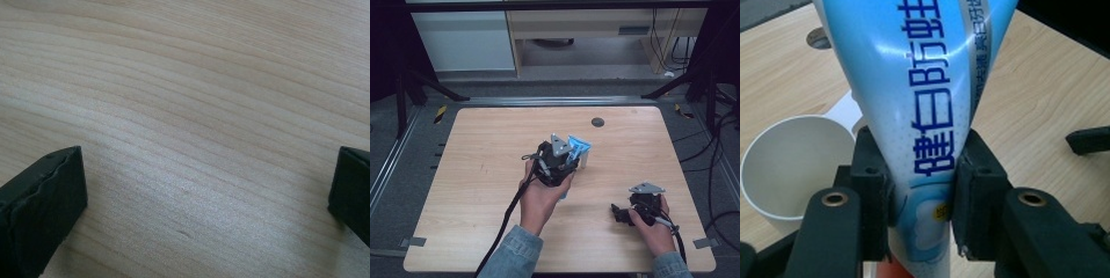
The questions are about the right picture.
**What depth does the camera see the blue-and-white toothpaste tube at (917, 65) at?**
3.1 in

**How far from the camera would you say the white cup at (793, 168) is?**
9.1 in

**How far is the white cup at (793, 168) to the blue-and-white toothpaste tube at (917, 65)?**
7.3 in

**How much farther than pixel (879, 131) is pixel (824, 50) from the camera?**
12.5 in

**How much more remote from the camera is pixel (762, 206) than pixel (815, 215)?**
5.3 in

